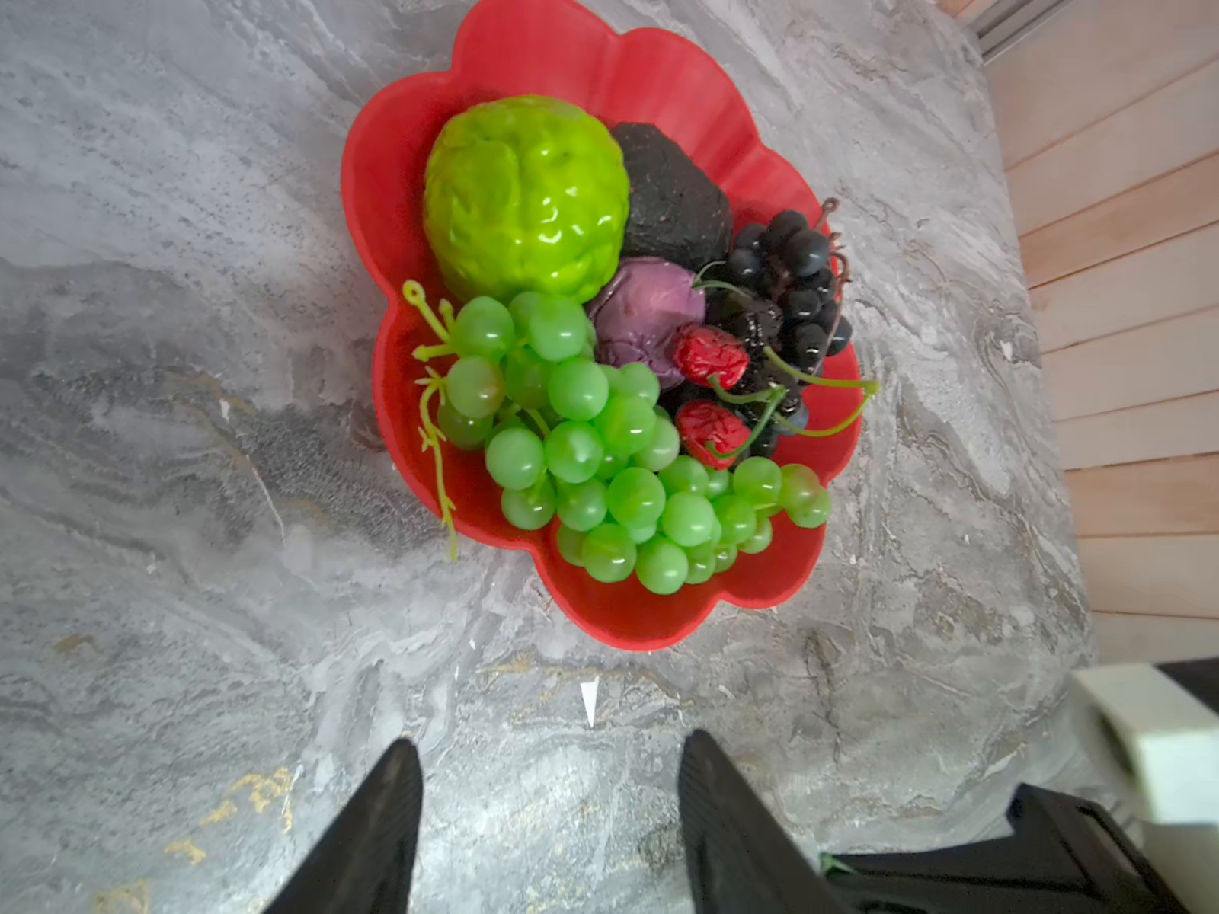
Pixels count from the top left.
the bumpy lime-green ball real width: 70 mm
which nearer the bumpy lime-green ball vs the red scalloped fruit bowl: the bumpy lime-green ball
